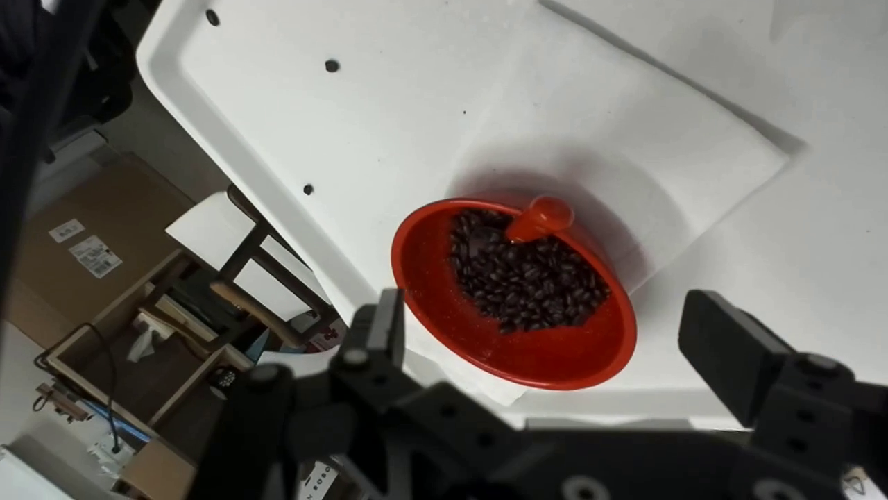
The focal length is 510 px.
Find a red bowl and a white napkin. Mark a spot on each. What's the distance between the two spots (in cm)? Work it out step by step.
Red bowl: pixel (562, 358), depth ≈ 33.9 cm
White napkin: pixel (599, 134), depth ≈ 27.5 cm
Difference in the image plane ≈ 13.5 cm
Depth difference = 33.9 - 27.5 = 6.4 cm
Straight-line distance = sqrt(difference in the image plane^2 + depth difference^2) = sqrt(13.5^2 + 6.4^2) = 14.9 cm
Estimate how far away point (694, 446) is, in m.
0.09
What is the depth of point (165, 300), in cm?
146.5
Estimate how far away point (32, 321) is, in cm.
153.0
